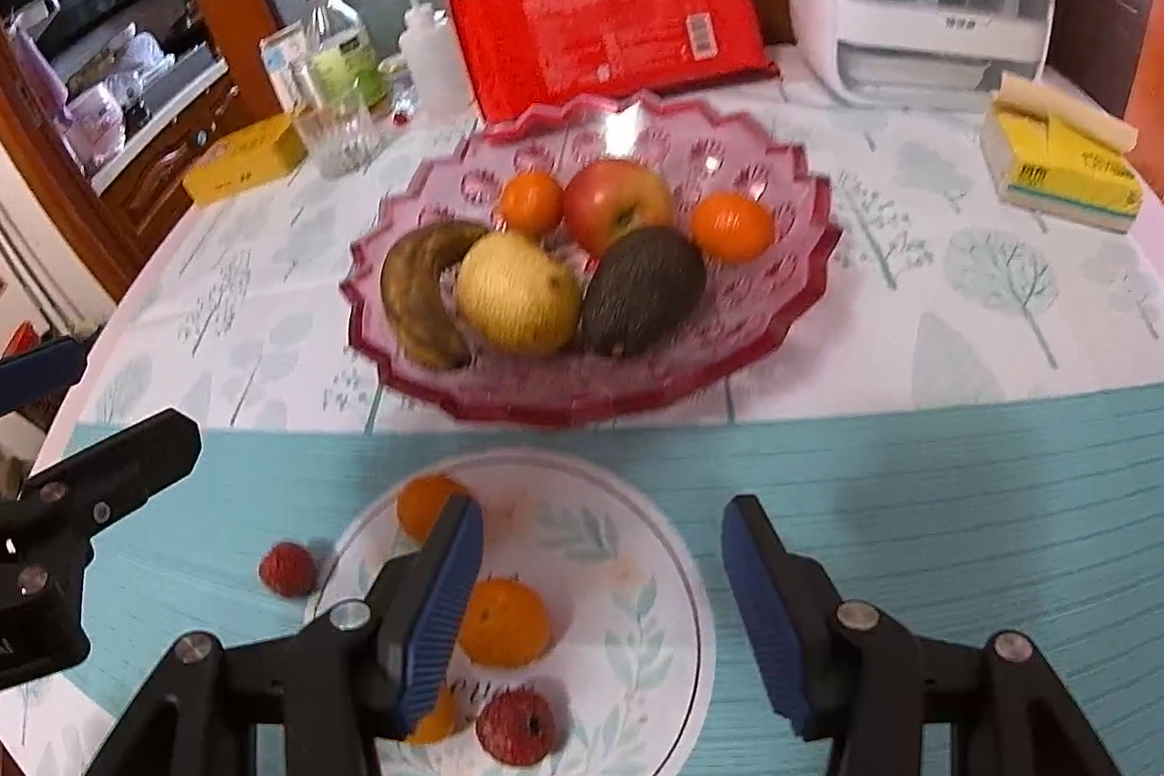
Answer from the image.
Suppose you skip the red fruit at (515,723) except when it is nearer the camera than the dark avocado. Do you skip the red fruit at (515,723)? no
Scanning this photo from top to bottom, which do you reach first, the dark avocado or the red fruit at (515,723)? the dark avocado
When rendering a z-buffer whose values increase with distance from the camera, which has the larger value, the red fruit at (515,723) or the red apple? the red apple
